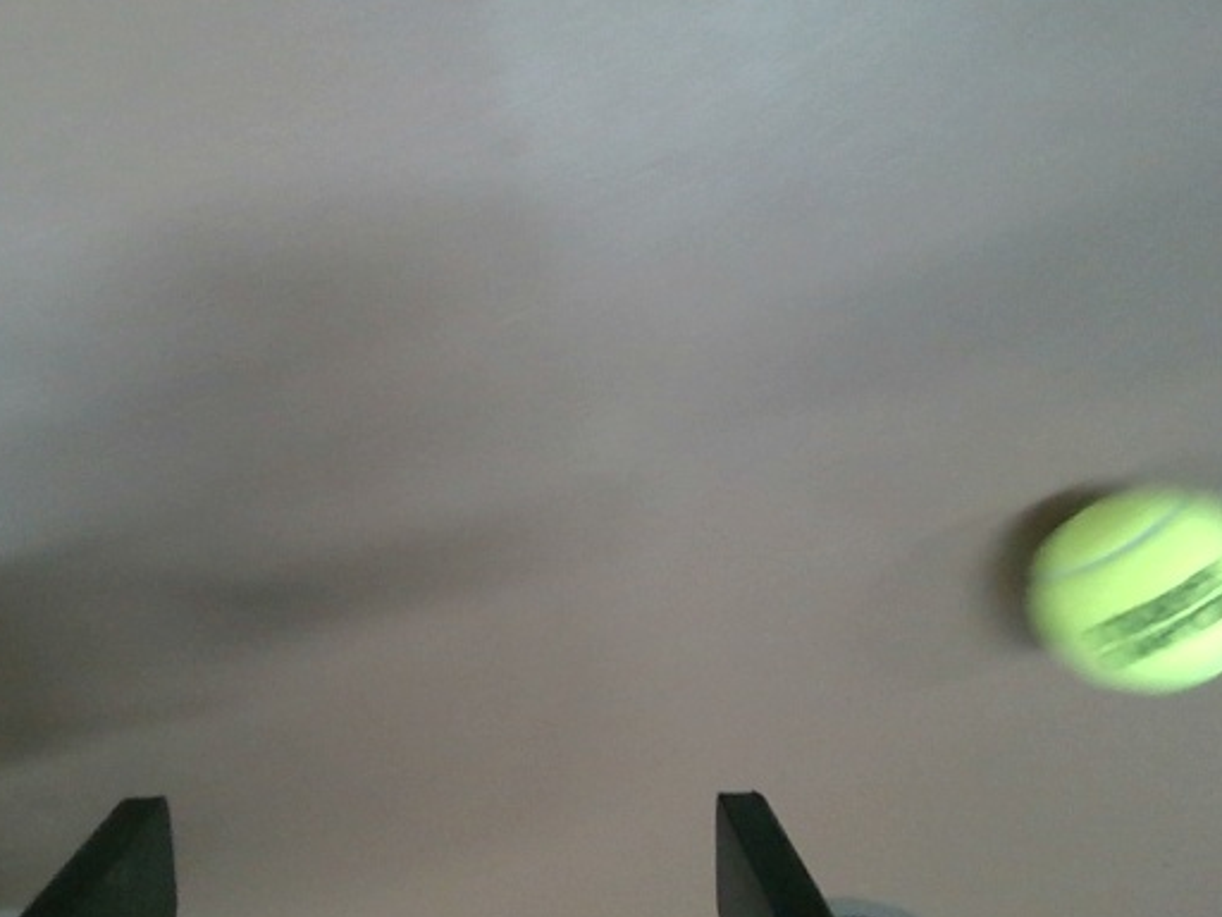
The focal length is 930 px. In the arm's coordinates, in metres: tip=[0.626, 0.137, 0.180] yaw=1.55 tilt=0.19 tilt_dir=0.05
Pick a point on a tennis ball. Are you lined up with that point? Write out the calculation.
Tennis ball: pixel (1146, 591)
Spot straight below the gripper: (465, 489)
Offset right in the image ~ 0.228 m
Offset up in the image ~ -0.024 m
Image right, in the arm's axes = (cos(yaw), sin(yaw)) = (cos(1.55), sin(1.55)) = (0.021, 1.000)
Image up, in the arm's axes = (-sin(yaw), cos(yaw)) = (-1.000, 0.021)
Move = offset right * image right + offset up * image up = 0.228 * (0.021, 1.000) + (-0.024) * (-1.000, 0.021) = (0.029, 0.227) m
Target = tip + move = (0.626, 0.137) + (0.029, 0.227) = (0.655, 0.364) m
Distance to move = sqrt(0.029**2 + 0.227**2) = 0.229 m
Lined up (within 0.02 m)? 0.229 >= 0.02, so no
